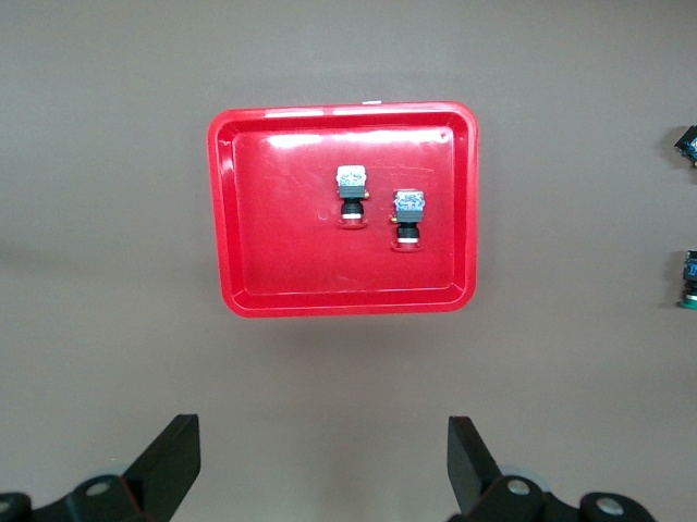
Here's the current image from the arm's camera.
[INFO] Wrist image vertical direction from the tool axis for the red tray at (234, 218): up
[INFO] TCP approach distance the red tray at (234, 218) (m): 0.40
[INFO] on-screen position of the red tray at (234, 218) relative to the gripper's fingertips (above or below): above
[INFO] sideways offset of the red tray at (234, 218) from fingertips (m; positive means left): 0.14
